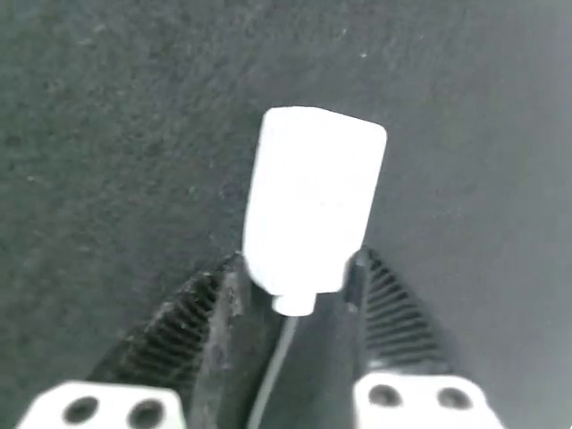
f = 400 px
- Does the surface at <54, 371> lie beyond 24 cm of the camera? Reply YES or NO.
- NO
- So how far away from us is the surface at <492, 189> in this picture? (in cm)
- The camera is 18.6 cm from the surface at <492, 189>.
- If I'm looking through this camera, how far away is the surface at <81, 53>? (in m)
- Roughly 0.096 m from the viewpoint.
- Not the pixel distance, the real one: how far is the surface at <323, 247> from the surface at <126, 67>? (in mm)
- Looks like 73 mm.
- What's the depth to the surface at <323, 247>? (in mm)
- Somewhere near 125 mm.
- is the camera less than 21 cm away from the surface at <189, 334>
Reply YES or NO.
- YES
